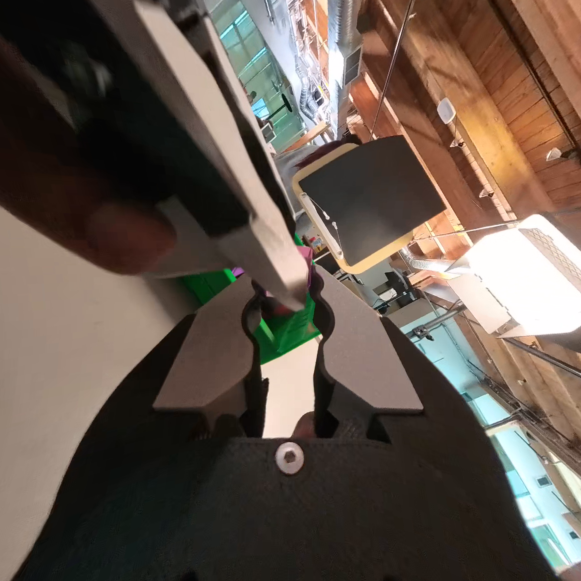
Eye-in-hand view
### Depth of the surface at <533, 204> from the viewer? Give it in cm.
Depth: 287.8 centimeters.

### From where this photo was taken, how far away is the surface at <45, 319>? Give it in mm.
Somewhere near 130 millimeters.

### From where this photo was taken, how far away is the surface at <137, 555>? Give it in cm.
It's about 3.9 centimeters away.

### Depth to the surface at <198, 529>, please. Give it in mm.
42 millimeters, roughly.

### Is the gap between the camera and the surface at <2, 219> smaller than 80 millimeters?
No.

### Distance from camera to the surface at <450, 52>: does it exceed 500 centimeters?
No.

